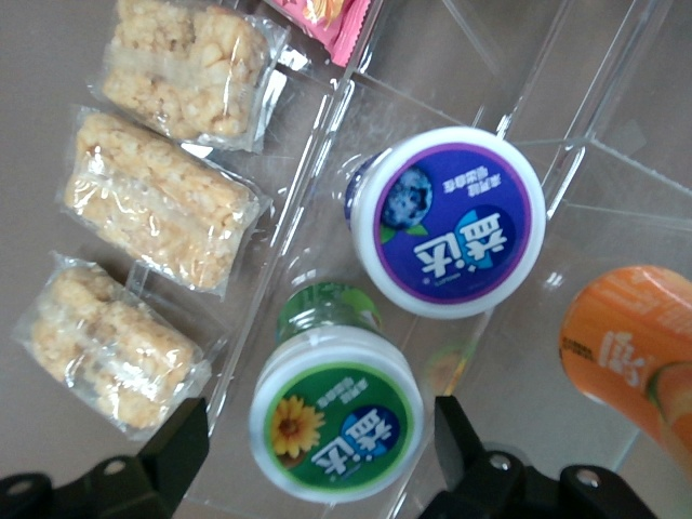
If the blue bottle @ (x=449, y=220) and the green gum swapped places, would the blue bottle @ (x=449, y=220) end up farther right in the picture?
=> No
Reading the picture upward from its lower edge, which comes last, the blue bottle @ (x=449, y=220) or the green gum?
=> The blue bottle
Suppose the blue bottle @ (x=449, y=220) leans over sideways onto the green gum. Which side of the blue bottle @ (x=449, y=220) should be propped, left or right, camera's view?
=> Left
